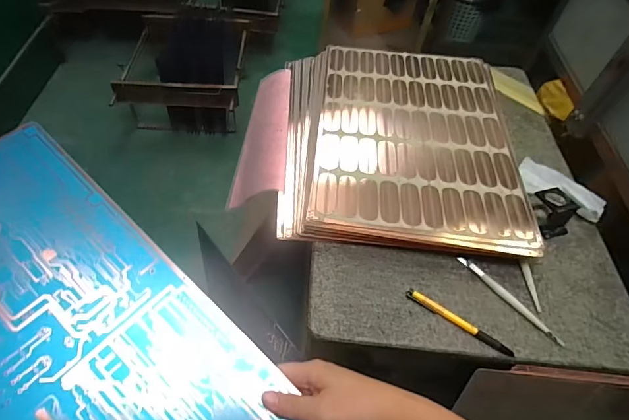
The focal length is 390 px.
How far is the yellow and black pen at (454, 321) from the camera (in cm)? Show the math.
Edge pixels: (407, 290), (514, 356)
True size across the view: about 15.5 cm
Size in pixels = sqrt((514 - 407)^2 + (356 - 290)^2) = 126 px
Depth = focal length * true size / size in pixels = 390 * 15.5 / 126 = 48.0 cm
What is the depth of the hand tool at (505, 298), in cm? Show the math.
Edge pixels: (459, 257), (565, 345)
True size across the view: about 17.5 cm
Size in pixels = sqrt((565 - 459)^2 + (345 - 257)^2) = 138 px
Depth = focal length * true size / size in pixels = 390 * 17.5 / 138 = 49.5 cm
